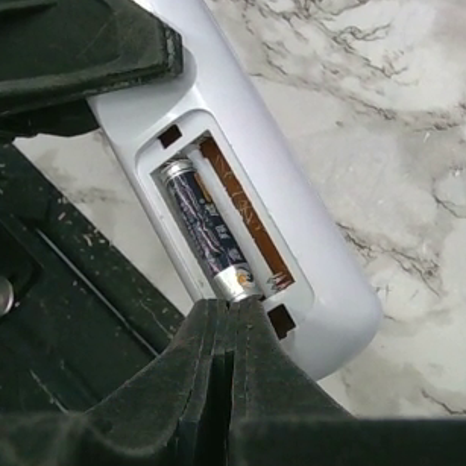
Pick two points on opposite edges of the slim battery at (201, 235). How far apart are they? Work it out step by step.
True size ≈ 1.0 cm
Edges: (189, 243), (224, 223)
Apparent size = sqrt((224 - 189)^2 + (243 - 223)^2) = 40 px
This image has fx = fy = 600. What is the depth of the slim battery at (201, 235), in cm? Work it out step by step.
Depth = focal length * true size / apparent size = 600 * 1.0 / 40 = 15.0 cm
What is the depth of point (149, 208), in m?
0.163
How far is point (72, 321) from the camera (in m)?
0.385
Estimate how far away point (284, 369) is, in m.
0.096
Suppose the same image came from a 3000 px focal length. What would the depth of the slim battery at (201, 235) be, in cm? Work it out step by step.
Depth = focal length * true size / apparent size = 3000 * 1.0 / 40 = 75.0 cm
